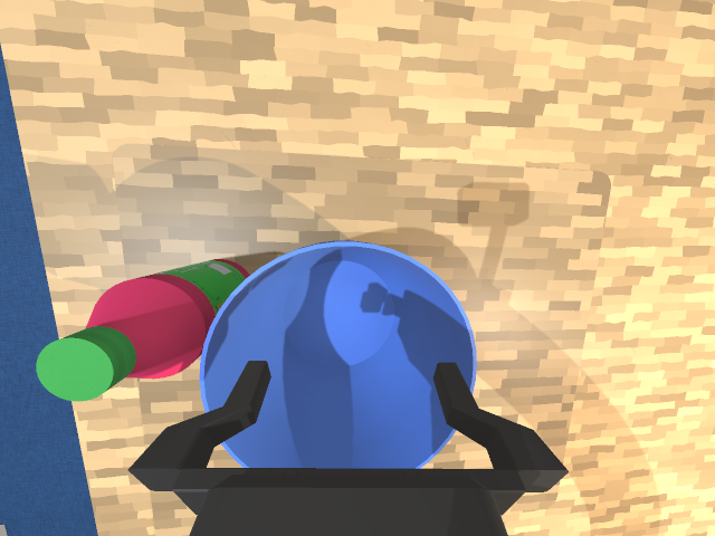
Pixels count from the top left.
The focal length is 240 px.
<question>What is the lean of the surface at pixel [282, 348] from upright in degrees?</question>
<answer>24</answer>
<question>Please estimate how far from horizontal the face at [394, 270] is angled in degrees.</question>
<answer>75</answer>
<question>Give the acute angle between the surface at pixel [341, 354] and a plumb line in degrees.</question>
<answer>90</answer>
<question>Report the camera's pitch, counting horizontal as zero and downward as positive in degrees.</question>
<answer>80</answer>
